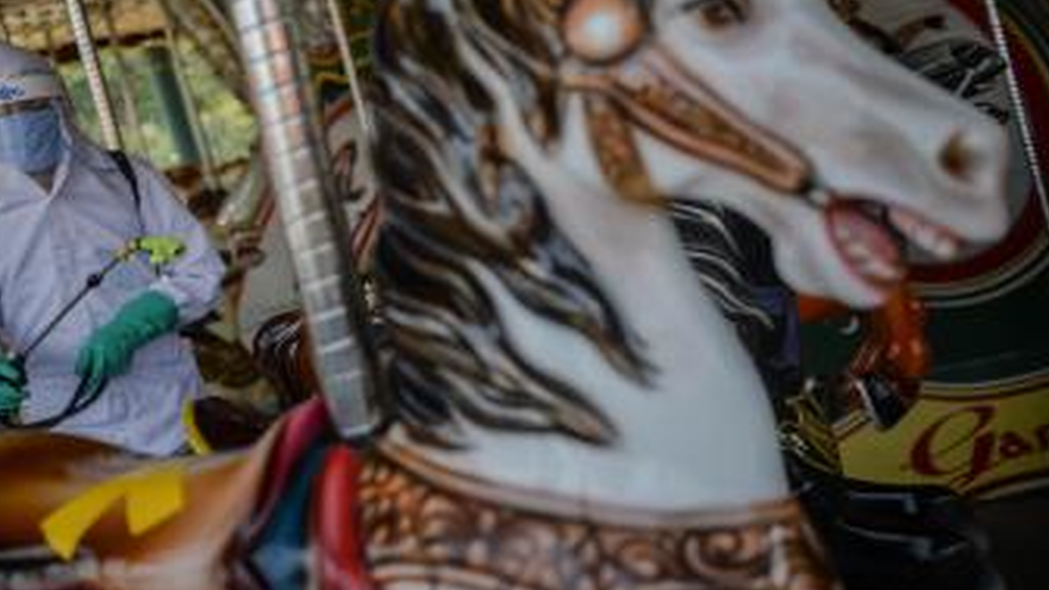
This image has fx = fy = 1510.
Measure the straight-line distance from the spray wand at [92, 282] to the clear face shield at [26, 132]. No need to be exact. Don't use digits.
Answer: forty-three centimetres
